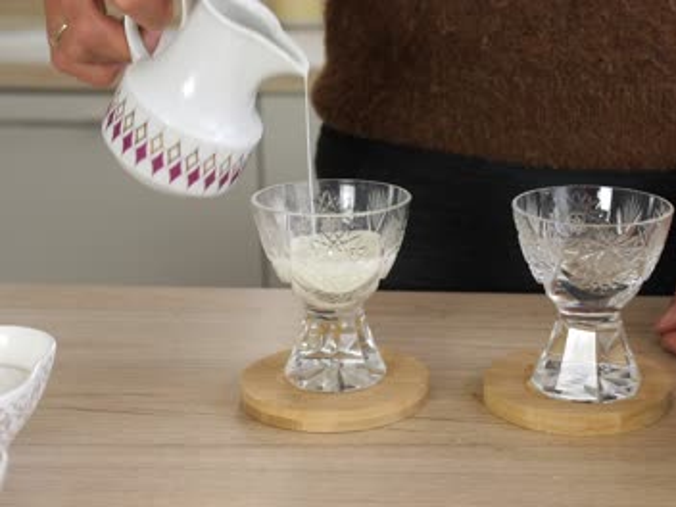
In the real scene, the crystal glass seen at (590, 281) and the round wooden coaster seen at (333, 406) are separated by 14.2 cm, point to point.
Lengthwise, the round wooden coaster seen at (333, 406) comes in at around 9.1 cm.
